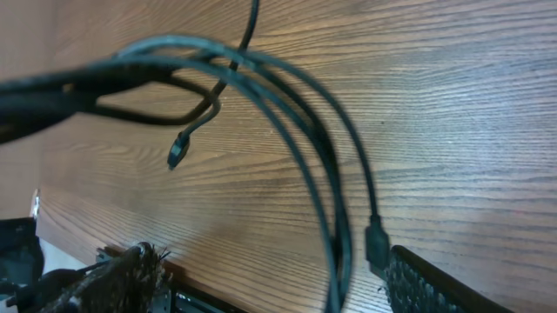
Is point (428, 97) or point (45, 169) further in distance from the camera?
point (45, 169)

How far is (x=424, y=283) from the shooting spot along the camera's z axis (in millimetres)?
71

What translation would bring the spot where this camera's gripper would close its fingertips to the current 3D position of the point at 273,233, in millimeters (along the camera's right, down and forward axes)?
(-3, 63, 255)

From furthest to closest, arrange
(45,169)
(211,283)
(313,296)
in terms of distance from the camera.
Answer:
1. (45,169)
2. (211,283)
3. (313,296)

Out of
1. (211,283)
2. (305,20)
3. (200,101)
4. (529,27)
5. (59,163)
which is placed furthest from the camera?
(59,163)

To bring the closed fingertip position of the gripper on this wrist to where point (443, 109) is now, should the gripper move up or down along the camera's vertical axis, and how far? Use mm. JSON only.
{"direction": "up", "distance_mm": 76}

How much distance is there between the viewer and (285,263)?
339mm

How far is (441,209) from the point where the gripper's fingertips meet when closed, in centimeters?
21.7

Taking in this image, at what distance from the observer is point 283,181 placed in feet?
1.136

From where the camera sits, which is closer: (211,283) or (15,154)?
(211,283)

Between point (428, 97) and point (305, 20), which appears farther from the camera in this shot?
point (305, 20)

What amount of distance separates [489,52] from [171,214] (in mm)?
456

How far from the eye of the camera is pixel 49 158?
0.764 metres

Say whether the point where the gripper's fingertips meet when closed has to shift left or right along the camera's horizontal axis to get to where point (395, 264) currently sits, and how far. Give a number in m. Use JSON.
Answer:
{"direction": "right", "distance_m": 0.037}

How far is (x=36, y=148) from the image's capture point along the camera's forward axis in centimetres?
78.4

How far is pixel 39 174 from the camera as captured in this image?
78.7 cm

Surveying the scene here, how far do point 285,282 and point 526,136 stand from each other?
0.909 feet

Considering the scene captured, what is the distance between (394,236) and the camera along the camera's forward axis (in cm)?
27.3

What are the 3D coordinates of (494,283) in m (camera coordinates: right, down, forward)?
(0.179, 0.105, 0.229)

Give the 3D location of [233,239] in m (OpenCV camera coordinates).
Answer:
(-0.058, 0.115, 0.384)

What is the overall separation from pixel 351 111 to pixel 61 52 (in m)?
0.849

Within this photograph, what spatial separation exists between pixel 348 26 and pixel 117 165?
502mm

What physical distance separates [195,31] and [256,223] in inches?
12.65

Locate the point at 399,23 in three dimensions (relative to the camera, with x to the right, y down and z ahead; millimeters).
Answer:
(124, -133, 283)

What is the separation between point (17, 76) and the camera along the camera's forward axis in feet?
2.486

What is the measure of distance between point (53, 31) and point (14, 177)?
0.427 metres

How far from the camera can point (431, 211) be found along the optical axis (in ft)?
0.843
